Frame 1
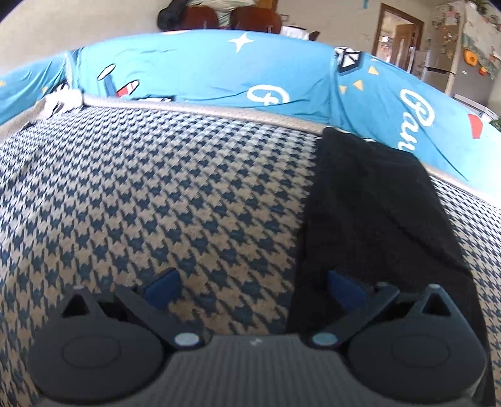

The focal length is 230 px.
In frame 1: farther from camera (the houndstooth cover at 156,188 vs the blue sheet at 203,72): The blue sheet.
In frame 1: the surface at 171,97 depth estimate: 417 mm.
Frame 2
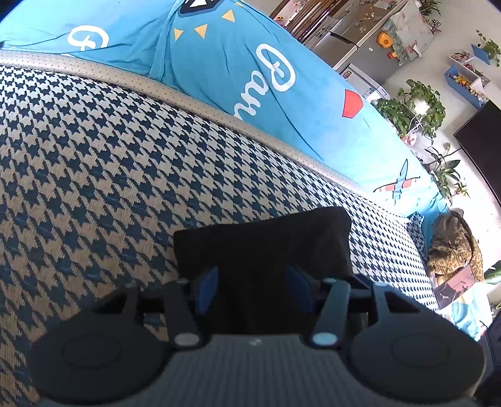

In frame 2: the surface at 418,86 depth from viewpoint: 1250 mm.
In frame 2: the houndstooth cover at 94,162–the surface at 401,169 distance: 657 mm.
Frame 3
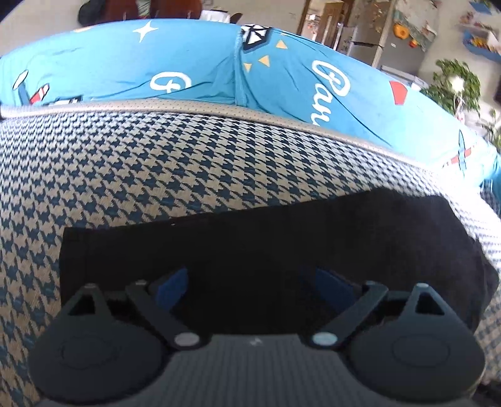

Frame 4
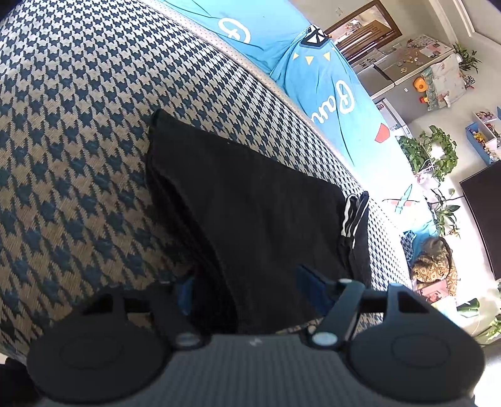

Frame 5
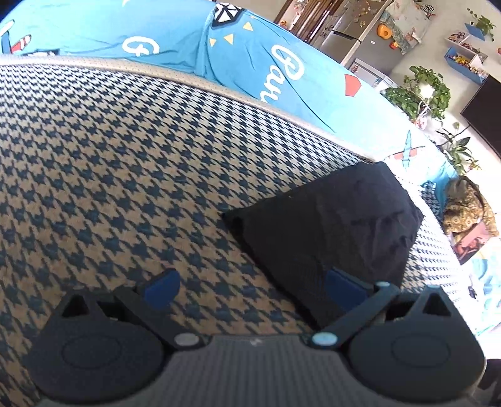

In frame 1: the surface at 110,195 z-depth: 204 mm.
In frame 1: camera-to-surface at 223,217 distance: 205 mm.
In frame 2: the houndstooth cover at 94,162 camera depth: 172 mm.
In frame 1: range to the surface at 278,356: 52 mm.
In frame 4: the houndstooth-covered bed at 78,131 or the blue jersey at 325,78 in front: The houndstooth-covered bed.
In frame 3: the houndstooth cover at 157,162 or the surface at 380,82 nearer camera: The houndstooth cover at 157,162.
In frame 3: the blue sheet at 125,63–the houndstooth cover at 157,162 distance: 266 mm.
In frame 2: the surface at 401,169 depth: 536 mm.
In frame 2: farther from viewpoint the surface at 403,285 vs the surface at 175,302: The surface at 403,285.
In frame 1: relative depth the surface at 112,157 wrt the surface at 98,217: 76 mm.
